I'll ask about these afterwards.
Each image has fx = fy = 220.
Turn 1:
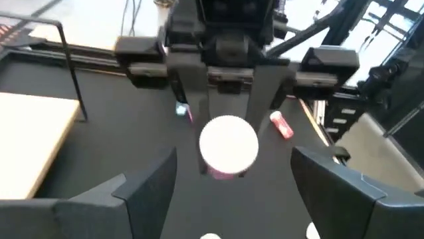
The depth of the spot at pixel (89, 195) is 62 millimeters.
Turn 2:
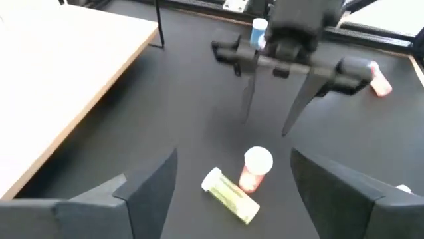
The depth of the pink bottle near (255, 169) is 205 millimeters.
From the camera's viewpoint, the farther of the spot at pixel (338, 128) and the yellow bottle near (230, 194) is the spot at pixel (338, 128).
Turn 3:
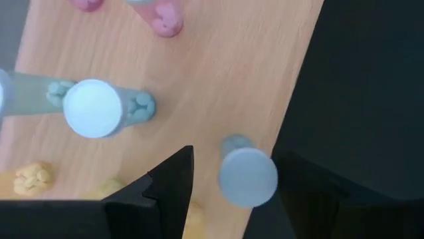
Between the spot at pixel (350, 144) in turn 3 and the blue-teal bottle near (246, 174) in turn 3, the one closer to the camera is the blue-teal bottle near (246, 174) in turn 3.
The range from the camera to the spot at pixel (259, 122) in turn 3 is 151 millimeters.
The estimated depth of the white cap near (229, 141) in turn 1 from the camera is 98 millimeters.
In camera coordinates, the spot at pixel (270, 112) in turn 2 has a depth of 329 millimeters.
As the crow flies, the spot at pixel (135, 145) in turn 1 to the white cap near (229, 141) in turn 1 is 320 millimeters.
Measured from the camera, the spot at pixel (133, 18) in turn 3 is 147 millimeters away.
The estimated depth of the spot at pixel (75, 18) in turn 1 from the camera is 2439 millimeters.
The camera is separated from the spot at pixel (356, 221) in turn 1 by 63 millimeters.
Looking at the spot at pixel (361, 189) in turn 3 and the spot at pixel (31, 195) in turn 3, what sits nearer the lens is the spot at pixel (361, 189) in turn 3.
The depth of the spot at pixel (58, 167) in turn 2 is 249 millimeters.
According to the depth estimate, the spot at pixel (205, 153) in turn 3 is 151 millimeters from the camera.
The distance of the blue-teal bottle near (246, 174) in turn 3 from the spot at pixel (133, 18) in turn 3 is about 128 millimeters.
